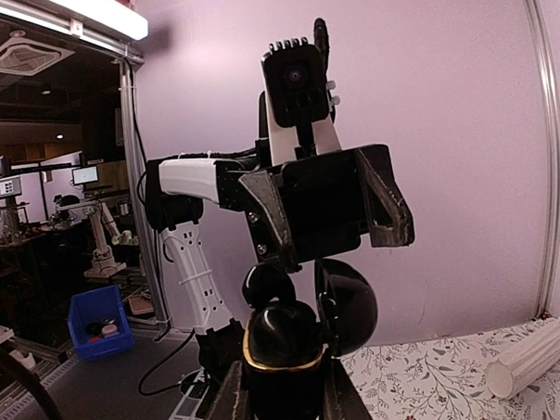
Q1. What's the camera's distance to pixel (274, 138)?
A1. Approx. 219 mm.

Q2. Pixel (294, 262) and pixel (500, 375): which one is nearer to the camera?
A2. Pixel (294, 262).

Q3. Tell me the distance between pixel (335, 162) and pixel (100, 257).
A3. Approx. 1339 mm.

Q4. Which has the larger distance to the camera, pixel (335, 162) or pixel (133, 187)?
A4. Pixel (133, 187).

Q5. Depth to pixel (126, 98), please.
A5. Approx. 697 mm.

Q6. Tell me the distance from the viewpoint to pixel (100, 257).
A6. Approx. 1229 mm.

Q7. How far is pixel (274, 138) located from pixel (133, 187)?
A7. Approx. 627 mm.

